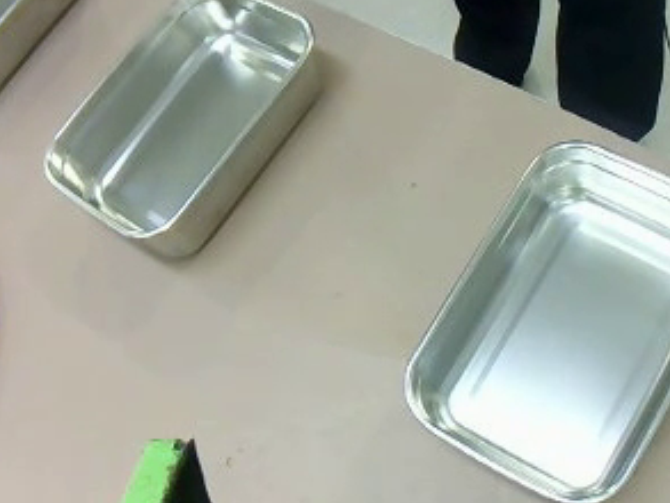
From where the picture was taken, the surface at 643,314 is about 45 cm away.
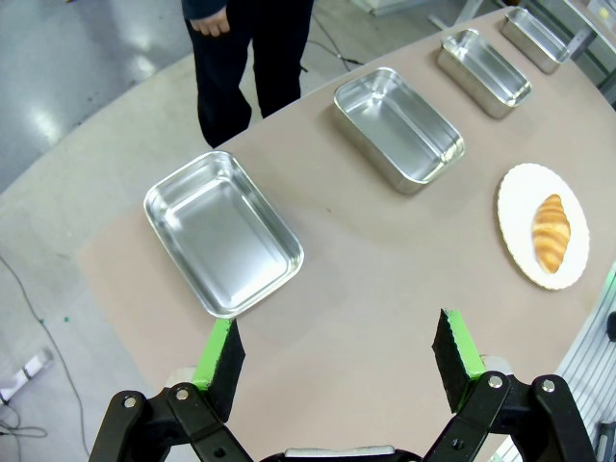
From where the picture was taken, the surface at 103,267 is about 40 cm away.
